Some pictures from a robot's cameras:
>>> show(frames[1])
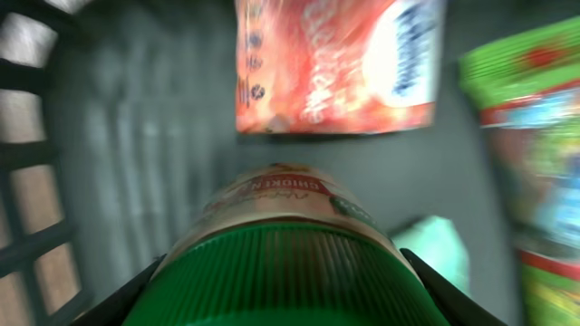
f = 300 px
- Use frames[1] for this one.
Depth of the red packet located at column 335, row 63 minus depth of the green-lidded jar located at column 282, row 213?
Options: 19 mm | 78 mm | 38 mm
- 38 mm
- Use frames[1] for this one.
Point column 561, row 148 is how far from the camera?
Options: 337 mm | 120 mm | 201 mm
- 120 mm
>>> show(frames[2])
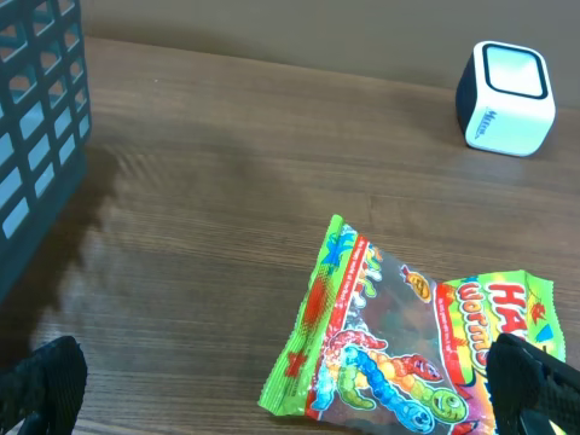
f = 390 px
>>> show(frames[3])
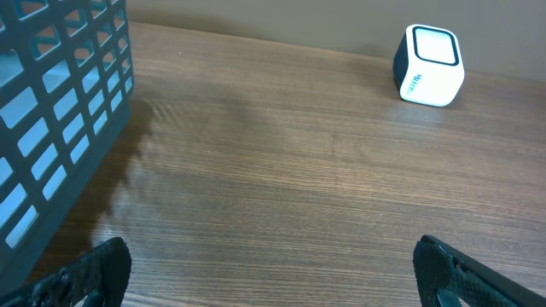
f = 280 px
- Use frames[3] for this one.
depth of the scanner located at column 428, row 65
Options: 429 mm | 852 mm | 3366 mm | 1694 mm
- 429 mm
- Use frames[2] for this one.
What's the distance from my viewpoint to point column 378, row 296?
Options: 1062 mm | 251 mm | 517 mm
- 251 mm
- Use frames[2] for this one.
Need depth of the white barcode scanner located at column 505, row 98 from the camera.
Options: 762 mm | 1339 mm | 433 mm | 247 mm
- 433 mm
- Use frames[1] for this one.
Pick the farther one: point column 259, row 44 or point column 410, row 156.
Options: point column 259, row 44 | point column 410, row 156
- point column 410, row 156
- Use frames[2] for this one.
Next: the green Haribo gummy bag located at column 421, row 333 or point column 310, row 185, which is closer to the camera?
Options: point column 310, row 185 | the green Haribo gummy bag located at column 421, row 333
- the green Haribo gummy bag located at column 421, row 333
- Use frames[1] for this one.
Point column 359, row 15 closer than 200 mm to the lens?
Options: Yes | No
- Yes
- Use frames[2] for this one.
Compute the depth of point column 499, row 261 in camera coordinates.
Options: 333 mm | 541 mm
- 333 mm
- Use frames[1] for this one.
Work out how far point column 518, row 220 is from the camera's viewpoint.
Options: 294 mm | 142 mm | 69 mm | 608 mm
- 142 mm
